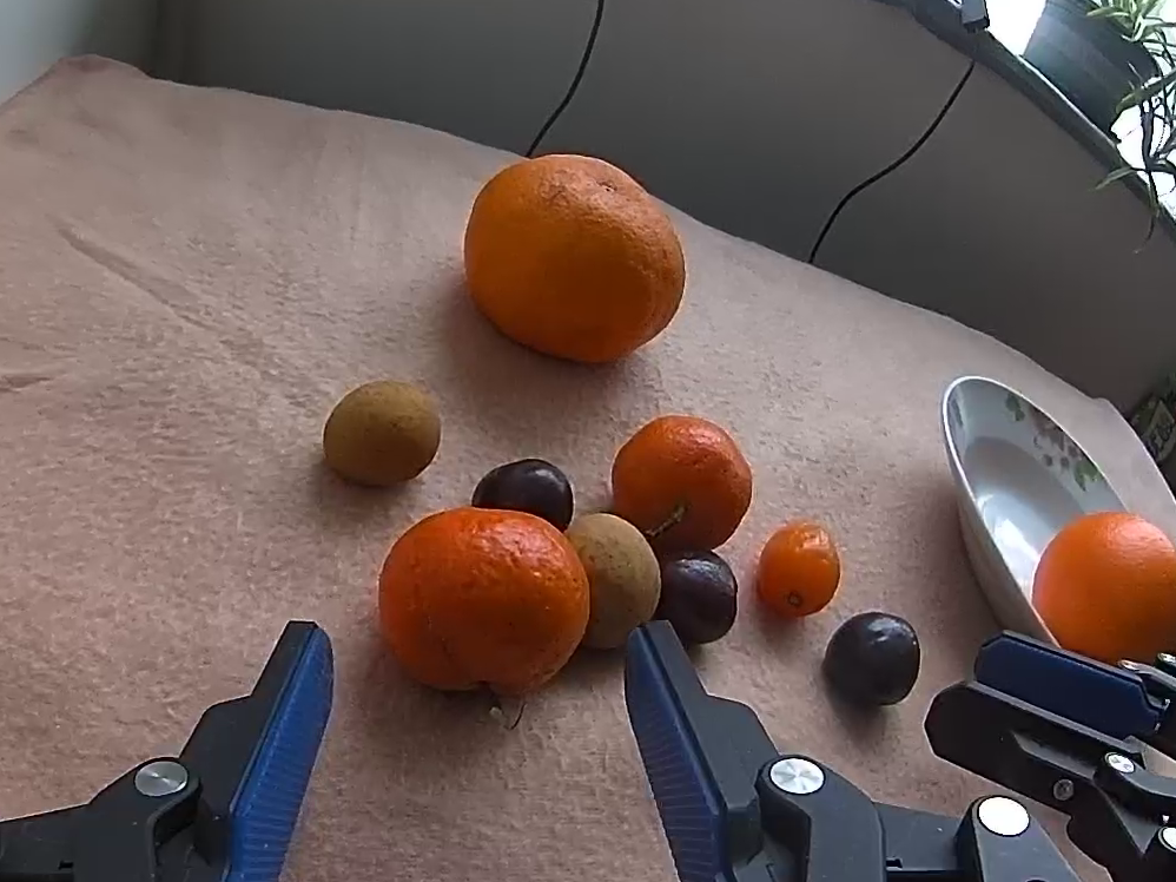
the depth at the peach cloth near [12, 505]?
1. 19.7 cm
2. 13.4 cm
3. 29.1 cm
2.
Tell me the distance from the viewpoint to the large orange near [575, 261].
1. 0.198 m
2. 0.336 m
1.
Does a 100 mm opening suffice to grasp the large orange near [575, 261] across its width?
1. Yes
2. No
1.
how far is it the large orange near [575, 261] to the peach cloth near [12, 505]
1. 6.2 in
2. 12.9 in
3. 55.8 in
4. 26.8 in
1.
